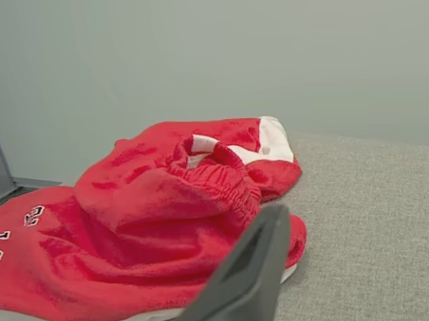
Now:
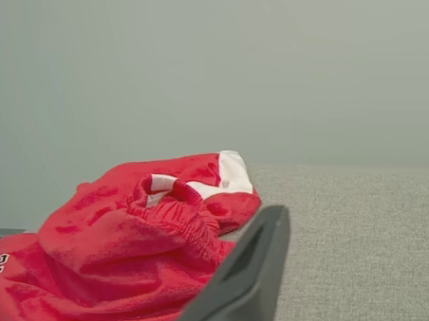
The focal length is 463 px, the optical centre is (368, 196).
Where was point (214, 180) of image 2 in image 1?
[255, 146]
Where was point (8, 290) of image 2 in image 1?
[41, 244]
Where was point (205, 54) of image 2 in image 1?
[248, 16]
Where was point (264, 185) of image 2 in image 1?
[304, 154]
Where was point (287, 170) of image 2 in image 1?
[327, 141]
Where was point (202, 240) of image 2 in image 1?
[245, 207]
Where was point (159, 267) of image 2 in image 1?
[199, 232]
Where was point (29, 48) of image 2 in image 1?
[72, 0]
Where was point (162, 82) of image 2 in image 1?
[202, 43]
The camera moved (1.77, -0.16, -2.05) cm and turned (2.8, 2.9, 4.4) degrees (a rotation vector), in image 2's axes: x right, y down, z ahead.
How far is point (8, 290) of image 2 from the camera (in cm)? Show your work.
Same point in image 1: (41, 244)
Lens distortion: too large to triangulate
Estimated depth ≈ 26.5 cm
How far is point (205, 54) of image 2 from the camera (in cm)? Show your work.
Same point in image 1: (248, 16)
Lens distortion: small
Without the rotation = (248, 16) rotated by (-2.8, -2.9, -4.4) degrees = (212, 50)
Parallax in x = 212 − 205 = 7 px, too small to triangulate
Estimated depth ≈ 73.2 cm
